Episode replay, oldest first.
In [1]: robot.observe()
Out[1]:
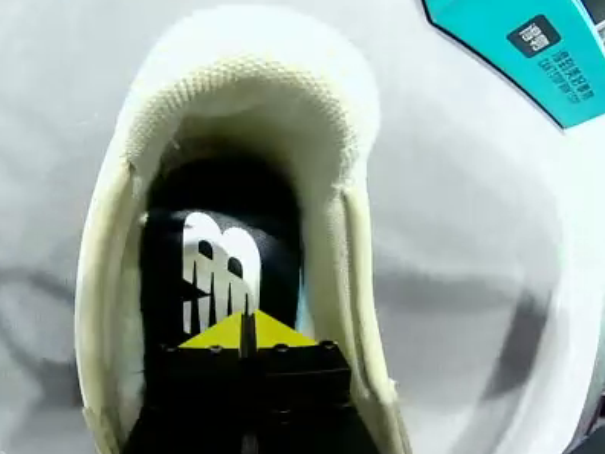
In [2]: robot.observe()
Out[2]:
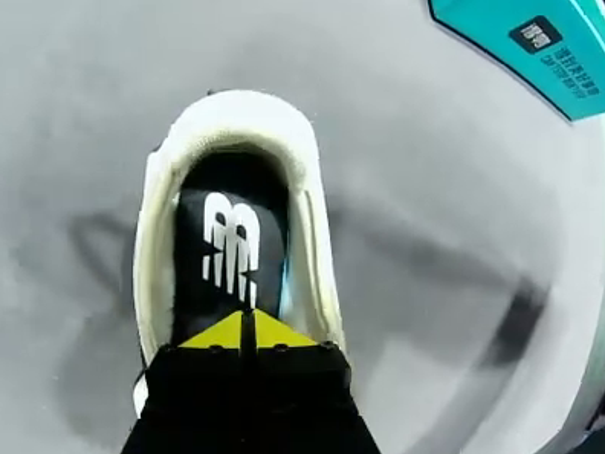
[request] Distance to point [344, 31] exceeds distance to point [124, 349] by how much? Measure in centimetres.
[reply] 5.6
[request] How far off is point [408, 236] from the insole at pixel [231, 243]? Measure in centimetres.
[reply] 15.5
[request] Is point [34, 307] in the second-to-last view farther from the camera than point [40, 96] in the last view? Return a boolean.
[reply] false
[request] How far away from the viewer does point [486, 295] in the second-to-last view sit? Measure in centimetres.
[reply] 23.8
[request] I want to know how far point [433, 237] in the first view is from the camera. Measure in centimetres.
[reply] 21.4
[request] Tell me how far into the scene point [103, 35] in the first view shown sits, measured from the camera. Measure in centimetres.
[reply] 13.4
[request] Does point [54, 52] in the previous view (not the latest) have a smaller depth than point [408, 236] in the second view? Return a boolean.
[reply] true
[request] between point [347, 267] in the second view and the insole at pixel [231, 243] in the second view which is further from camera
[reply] point [347, 267] in the second view
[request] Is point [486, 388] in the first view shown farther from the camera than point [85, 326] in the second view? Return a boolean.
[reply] true
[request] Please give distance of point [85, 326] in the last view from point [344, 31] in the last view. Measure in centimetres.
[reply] 29.1
